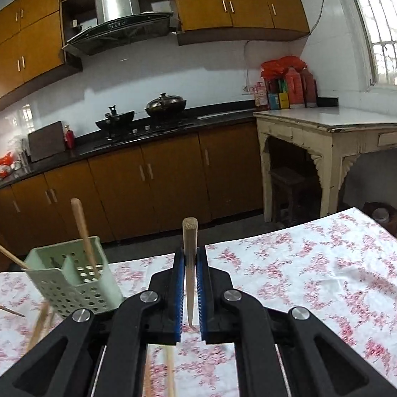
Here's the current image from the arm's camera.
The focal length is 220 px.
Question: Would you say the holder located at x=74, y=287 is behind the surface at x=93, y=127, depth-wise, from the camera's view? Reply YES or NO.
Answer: NO

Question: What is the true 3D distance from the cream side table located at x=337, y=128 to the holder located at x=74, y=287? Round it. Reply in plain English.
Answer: Around 0.8 m.

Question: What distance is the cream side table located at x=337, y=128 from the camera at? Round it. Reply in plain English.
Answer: Approximately 0.6 m.

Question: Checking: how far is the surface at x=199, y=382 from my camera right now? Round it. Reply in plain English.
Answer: 0.2 m.

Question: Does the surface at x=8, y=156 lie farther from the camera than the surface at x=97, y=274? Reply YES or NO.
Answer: YES

